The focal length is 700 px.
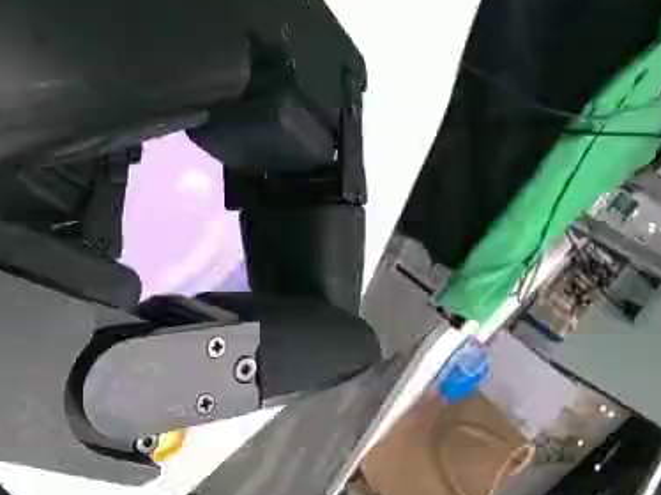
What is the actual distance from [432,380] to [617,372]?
0.330 metres

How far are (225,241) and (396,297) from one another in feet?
2.426

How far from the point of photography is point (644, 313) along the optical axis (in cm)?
138.4

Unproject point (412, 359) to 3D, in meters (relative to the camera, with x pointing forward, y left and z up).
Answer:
(1.142, -0.131, -0.183)

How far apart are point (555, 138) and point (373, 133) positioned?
1.176ft

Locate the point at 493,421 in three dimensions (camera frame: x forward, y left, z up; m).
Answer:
(1.439, -0.330, -0.357)

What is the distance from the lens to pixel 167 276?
0.400m

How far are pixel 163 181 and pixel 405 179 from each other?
1.232ft

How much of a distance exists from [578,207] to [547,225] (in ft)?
0.577

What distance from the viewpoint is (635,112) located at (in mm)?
909

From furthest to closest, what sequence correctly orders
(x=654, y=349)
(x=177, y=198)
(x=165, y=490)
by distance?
(x=654, y=349)
(x=165, y=490)
(x=177, y=198)

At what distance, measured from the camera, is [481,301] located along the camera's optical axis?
973 mm

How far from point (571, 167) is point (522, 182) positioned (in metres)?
0.058

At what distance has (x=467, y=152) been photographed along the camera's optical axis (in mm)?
880

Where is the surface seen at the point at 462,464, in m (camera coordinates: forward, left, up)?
(1.371, -0.255, -0.425)

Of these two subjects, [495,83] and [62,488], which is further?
[495,83]

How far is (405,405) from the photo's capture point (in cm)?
132.7

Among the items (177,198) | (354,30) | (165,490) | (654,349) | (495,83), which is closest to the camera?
(177,198)

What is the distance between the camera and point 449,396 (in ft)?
4.716

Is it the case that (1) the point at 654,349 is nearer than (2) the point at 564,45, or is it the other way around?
(2) the point at 564,45

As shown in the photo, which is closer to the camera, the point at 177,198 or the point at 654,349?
the point at 177,198

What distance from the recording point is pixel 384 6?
17.19 inches

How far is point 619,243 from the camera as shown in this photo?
1.488 m
